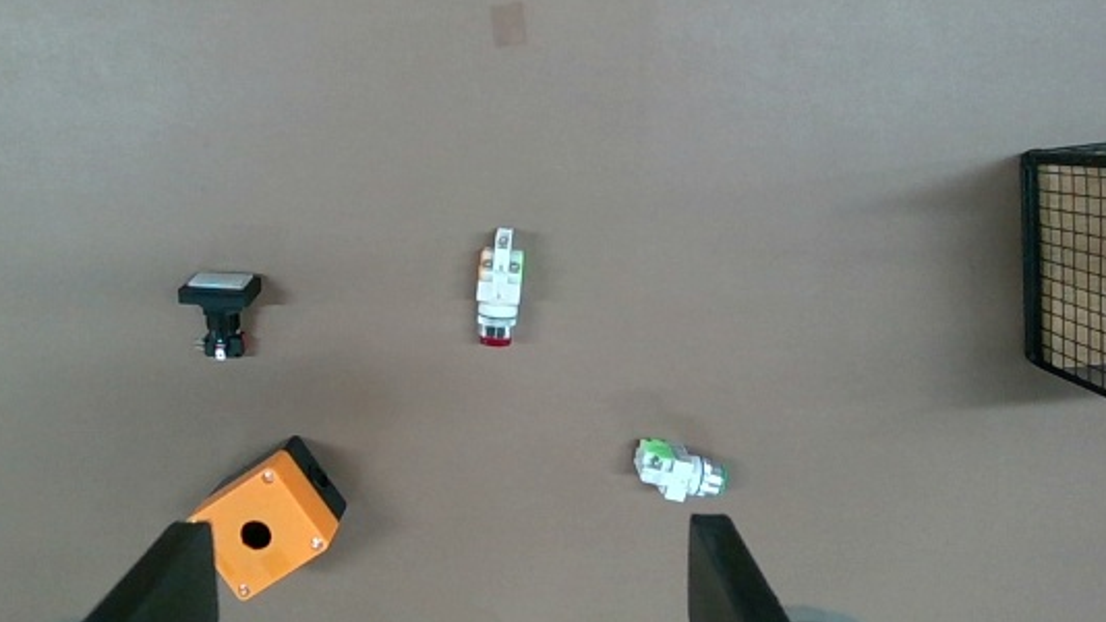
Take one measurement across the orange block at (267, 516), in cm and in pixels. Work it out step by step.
Real size ≈ 7.7 cm
Endpoints: (238, 474), (301, 565)
Size in the image = sqrt((301 - 238)^2 + (565 - 474)^2) = 111 px
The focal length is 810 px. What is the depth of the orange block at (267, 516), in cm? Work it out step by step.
Depth = focal length * real size / size in the image = 810 * 7.7 / 111 = 56.2 cm
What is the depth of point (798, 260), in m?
0.585
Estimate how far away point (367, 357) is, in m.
0.603
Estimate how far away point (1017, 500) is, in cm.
60.4
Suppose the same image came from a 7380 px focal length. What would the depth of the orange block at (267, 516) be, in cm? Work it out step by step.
Depth = focal length * real size / size in the image = 7380 * 7.7 / 111 = 511.9 cm
